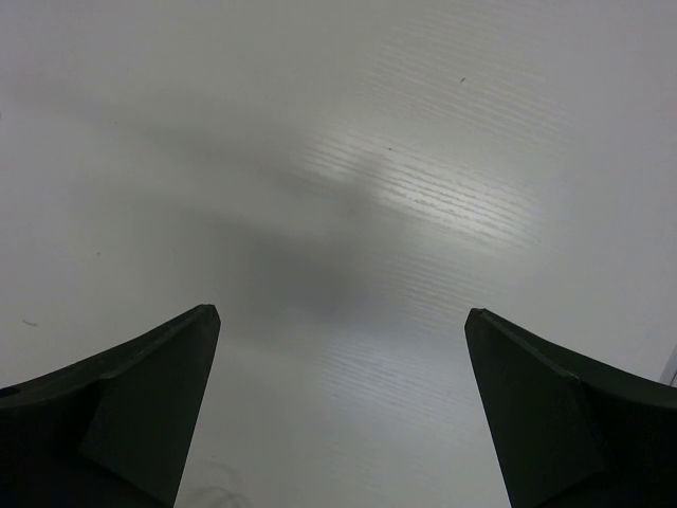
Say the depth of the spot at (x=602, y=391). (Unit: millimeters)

74 millimeters

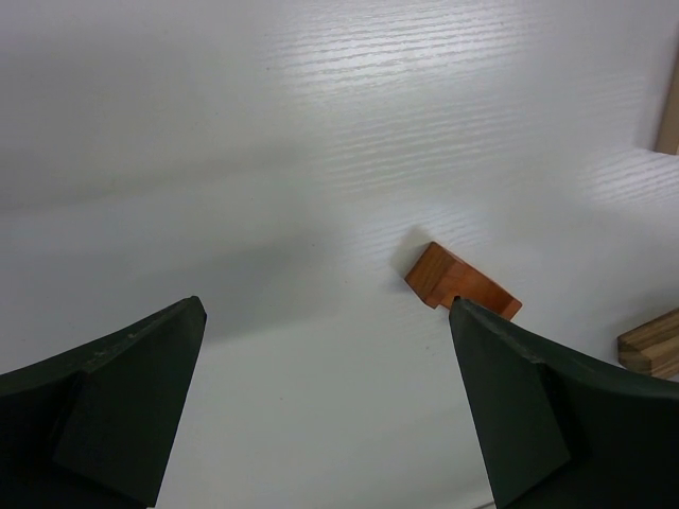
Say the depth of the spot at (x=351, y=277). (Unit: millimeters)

241 millimeters

